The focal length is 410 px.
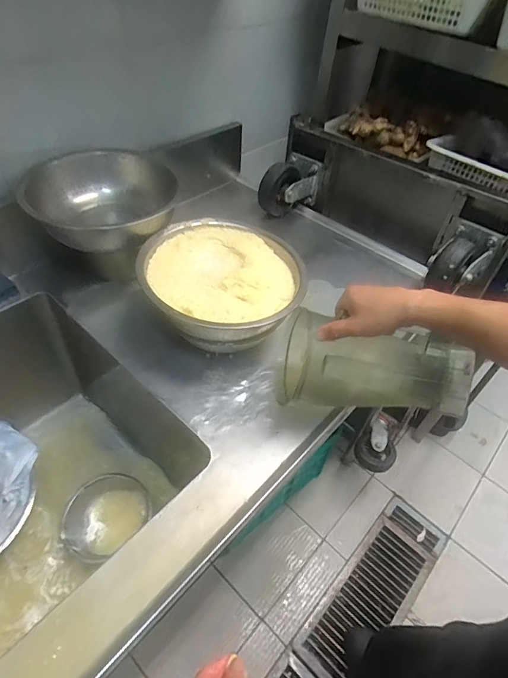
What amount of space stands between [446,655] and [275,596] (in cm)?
107.2

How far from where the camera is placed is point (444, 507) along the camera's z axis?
1482 millimetres

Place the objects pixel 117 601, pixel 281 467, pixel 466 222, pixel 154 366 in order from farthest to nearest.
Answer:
pixel 466 222
pixel 154 366
pixel 281 467
pixel 117 601

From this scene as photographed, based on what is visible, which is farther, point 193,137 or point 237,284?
point 193,137

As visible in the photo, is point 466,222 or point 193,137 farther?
point 193,137

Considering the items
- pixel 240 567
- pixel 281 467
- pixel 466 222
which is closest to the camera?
pixel 281 467

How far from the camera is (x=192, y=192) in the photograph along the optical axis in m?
1.119

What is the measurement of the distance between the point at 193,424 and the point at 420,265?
64.8cm

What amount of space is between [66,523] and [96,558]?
9.7 centimetres

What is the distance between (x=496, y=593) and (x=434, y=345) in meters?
1.156

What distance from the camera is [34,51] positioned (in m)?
0.814

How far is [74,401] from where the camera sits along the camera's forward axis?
1068 millimetres

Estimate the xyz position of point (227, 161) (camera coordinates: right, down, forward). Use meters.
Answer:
(-0.073, -0.491, 1.126)

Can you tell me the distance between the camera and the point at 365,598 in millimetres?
1253

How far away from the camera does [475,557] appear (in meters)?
1.369

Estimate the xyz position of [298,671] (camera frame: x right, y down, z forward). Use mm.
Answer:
(122, 922, 1126)

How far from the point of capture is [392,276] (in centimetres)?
97.3

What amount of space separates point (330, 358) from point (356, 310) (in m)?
0.088

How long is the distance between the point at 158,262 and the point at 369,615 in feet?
3.979

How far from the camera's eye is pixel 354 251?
1.017 m

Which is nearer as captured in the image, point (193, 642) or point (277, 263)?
point (277, 263)

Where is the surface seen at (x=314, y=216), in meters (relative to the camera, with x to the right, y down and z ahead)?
(0.160, -0.323, 1.071)

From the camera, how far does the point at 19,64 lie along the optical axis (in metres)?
0.824
